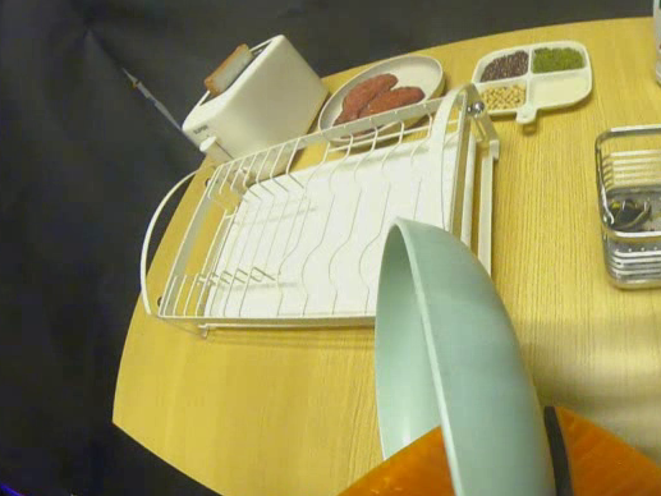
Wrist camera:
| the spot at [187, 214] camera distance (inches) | 31.7 |
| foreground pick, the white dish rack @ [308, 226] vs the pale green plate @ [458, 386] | pale green plate |
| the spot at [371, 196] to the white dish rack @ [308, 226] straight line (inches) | 3.5 |
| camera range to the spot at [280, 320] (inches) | 15.5 |
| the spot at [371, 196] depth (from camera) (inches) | 18.7 |
